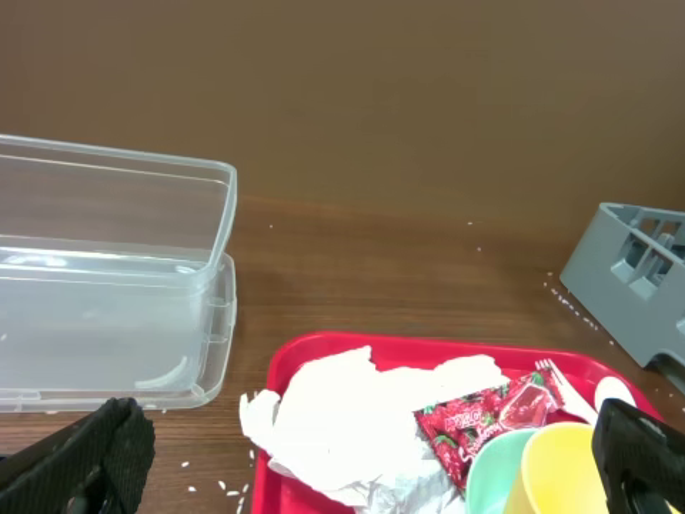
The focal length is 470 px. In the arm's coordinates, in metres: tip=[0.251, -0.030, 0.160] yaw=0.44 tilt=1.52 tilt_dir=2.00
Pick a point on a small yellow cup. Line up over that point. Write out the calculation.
Small yellow cup: at (558, 487)
Spot straight below the gripper: below the picture
Error right in the picture ≈ 0.107 m
Error up in the picture ≈ 0.065 m
Picture right, in the arm's axes = (cos(yaw), sin(yaw)) = (cos(0.44), sin(0.44)) = (0.905, 0.426)
Picture up, in the arm's axes = (-sin(yaw), cos(yaw)) = (-0.426, 0.905)
Move = error right * picture right + error up * picture up = 0.107 * (0.905, 0.426) + 0.065 * (-0.426, 0.905) = (0.069, 0.104) m
Goal = tip + move = (0.251, -0.030) + (0.069, 0.104) = (0.320, 0.074) m
Length of the move = sqrt(0.069^2 + 0.104^2) = 0.125 m
Lined up already (within 0.02 m)? 0.125 >= 0.02, so no
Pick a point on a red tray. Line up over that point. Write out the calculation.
Red tray: at (424, 356)
Spot straight below the gripper: below the picture
Error right in the picture ≈ 0.076 m
Error up in the picture ≈ 0.223 m
Picture right, in the arm's axes = (cos(yaw), sin(yaw)) = (cos(0.44), sin(0.44)) = (0.905, 0.426)
Picture up, in the arm's axes = (-sin(yaw), cos(yaw)) = (-0.426, 0.905)
Move = error right * picture right + error up * picture up = 0.076 * (0.905, 0.426) + 0.223 * (-0.426, 0.905) = (-0.026, 0.234) m
Goal = tip + move = (0.251, -0.030) + (-0.026, 0.234) = (0.225, 0.204) m
Length of the move = sqrt((-0.026)^2 + 0.234^2) = 0.235 m
Lined up already (within 0.02 m)? 0.235 >= 0.02, so no
